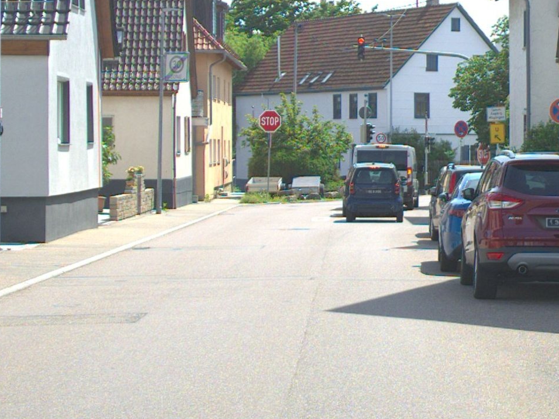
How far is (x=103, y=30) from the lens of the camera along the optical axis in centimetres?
4367

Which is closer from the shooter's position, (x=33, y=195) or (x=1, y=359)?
(x=1, y=359)

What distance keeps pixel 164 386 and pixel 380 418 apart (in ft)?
7.63

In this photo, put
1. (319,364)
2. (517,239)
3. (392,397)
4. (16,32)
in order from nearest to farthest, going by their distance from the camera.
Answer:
1. (392,397)
2. (319,364)
3. (517,239)
4. (16,32)

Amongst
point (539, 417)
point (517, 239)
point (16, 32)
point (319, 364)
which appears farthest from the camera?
point (16, 32)

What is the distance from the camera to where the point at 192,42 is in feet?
222

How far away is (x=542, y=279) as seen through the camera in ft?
74.1

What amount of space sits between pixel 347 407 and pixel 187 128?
5451cm

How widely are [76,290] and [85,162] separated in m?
16.1

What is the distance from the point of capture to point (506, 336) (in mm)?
17657

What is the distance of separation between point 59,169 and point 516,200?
17.6 m

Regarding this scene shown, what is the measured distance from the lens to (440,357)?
616 inches

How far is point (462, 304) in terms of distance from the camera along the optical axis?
2172 cm

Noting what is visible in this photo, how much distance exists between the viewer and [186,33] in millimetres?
67738

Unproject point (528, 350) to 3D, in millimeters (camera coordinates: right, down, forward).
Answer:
(2047, 1151, 16435)

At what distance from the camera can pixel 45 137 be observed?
3833 cm

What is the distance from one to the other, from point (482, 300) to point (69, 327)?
5410 millimetres

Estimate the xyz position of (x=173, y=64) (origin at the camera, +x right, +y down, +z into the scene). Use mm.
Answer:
(-3537, -4794, 67019)

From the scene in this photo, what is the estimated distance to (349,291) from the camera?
23.8 meters

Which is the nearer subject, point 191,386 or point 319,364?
point 191,386

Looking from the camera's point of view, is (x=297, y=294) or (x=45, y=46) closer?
(x=297, y=294)

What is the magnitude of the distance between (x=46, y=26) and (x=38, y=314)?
709 inches

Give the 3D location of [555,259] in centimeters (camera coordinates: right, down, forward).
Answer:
(302, 54, 2183)
